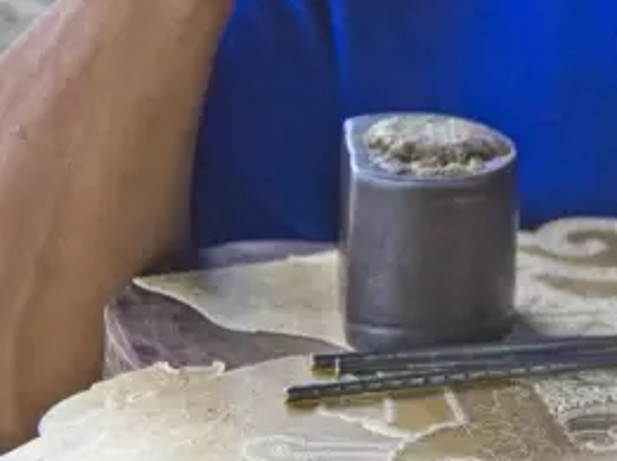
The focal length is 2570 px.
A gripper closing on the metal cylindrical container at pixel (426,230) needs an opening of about 6.8 cm.
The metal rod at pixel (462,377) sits 97.3 cm from the camera.
